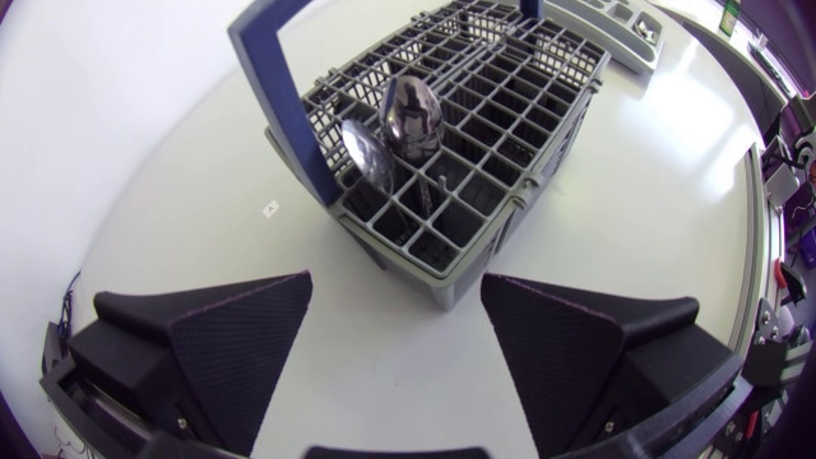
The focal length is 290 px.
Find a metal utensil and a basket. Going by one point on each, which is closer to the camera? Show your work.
Metal utensil: pixel (370, 153), depth ~ 11.5 cm
Basket: pixel (508, 68), depth ~ 16.0 cm
Depths: 11.5 < 16.0
Answer: metal utensil
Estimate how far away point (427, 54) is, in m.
0.173
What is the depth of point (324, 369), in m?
0.204
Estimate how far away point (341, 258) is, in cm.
24.8
